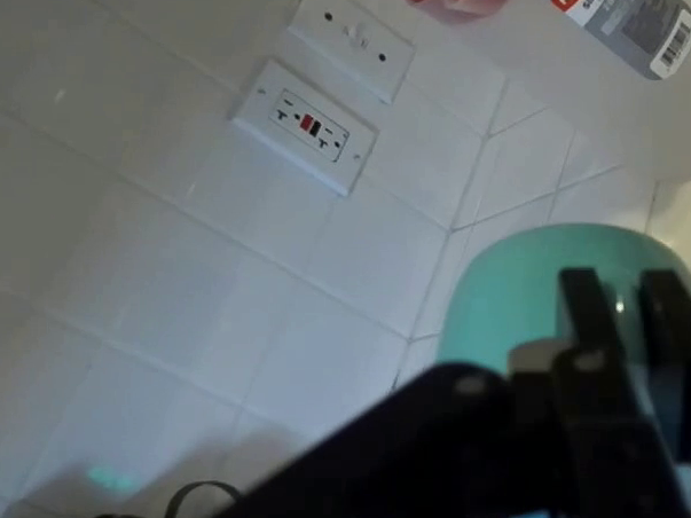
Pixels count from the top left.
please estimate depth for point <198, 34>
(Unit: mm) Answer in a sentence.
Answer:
Relative to the camera, point <198, 34> sits at a depth of 672 mm.
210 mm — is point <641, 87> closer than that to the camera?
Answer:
No.
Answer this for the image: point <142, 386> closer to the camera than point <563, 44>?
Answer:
No.
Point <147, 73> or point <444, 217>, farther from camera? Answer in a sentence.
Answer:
Of the pair point <147, 73> and point <444, 217>, the one farther out is point <444, 217>.
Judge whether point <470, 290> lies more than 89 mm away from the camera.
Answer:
Yes.
